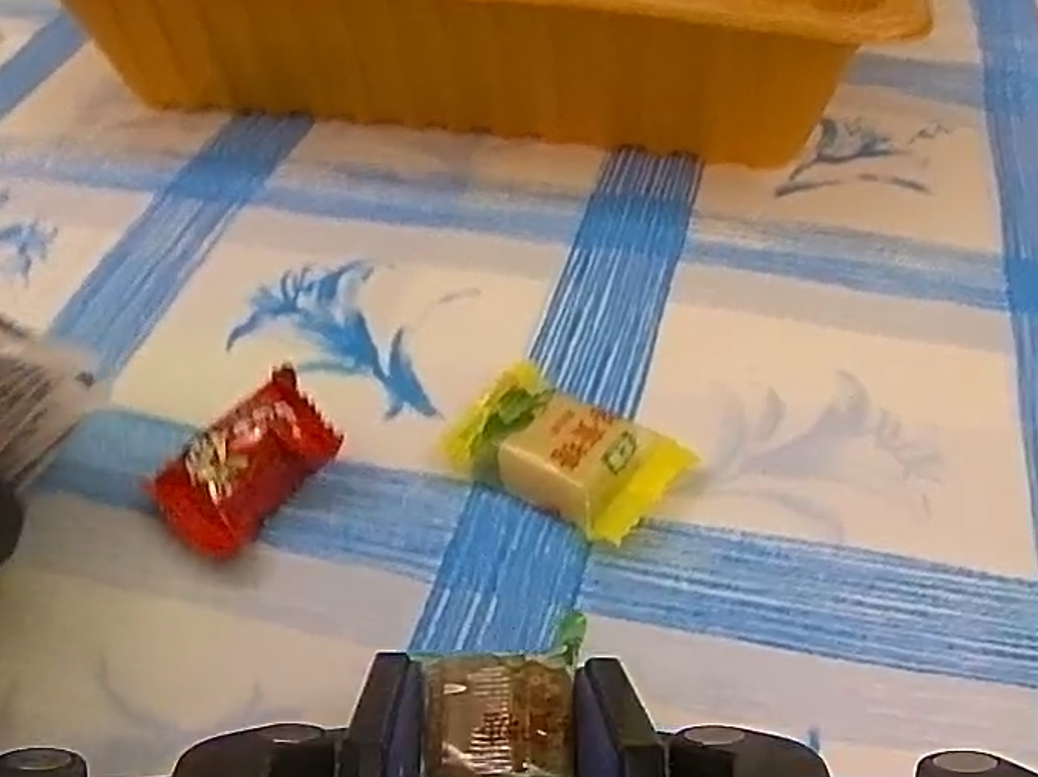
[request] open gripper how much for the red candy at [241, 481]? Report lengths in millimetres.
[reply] Looks like 22 millimetres.
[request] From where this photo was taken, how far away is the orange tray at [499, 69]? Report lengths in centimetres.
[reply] Estimated at 30.5 centimetres.
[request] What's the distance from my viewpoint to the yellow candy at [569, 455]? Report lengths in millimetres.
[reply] It's roughly 222 millimetres from the lens.
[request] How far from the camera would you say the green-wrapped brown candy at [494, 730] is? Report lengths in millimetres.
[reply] 130 millimetres, roughly.
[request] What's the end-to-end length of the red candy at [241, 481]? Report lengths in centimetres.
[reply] Estimated 3.8 centimetres.
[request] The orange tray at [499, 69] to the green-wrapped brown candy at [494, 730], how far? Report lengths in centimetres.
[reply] About 21.8 centimetres.
